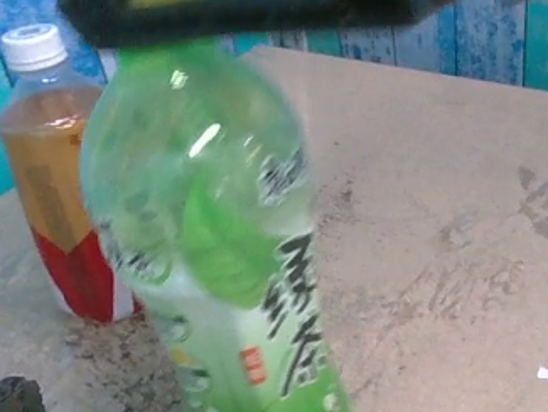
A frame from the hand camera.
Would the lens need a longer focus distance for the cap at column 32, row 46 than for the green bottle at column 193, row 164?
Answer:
yes
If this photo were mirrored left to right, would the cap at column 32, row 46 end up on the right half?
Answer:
yes
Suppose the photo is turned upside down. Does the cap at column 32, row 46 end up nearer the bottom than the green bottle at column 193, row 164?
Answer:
yes
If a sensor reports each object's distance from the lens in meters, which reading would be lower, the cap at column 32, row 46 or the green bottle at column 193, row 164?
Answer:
the green bottle
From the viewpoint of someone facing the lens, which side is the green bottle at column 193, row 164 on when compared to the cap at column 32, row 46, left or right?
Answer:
left
